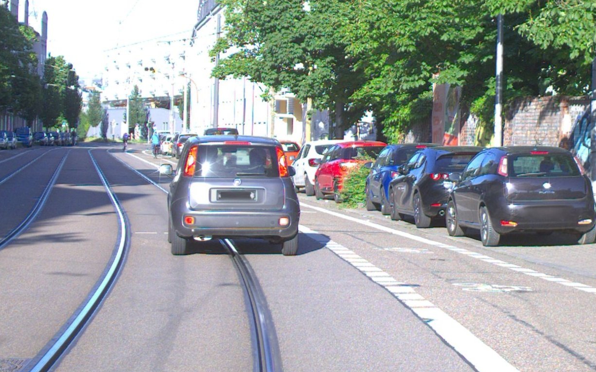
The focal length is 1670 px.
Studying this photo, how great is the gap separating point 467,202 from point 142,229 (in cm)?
530

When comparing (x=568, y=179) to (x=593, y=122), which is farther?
(x=593, y=122)

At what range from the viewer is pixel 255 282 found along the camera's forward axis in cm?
1764

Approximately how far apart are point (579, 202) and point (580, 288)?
22.7 feet

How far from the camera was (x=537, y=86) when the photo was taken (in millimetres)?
42312

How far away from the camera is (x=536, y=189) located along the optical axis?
2425 cm

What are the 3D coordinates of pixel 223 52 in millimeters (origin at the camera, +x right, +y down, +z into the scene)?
(-2769, -4938, 62391)

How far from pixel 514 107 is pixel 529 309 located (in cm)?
2436

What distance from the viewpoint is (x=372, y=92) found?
5491cm

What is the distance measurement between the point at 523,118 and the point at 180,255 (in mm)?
19145

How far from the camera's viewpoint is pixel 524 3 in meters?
33.2

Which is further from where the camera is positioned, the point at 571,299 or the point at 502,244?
the point at 502,244

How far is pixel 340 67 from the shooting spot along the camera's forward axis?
5246 cm

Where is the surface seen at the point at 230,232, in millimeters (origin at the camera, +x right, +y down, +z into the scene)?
(-807, 556, 20149)

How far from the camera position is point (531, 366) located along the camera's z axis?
1103 cm

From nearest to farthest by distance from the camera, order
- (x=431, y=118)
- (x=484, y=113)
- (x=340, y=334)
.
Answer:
(x=340, y=334)
(x=484, y=113)
(x=431, y=118)

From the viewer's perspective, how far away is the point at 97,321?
45.2 ft

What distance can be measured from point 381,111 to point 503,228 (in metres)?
37.2

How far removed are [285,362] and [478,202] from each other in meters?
15.3

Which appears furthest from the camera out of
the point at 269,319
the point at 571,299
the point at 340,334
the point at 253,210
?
the point at 253,210

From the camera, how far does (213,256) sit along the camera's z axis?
2099cm

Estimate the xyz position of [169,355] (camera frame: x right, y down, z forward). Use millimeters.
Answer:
(-881, 1158, 11541)

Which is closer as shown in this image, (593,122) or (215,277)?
(215,277)
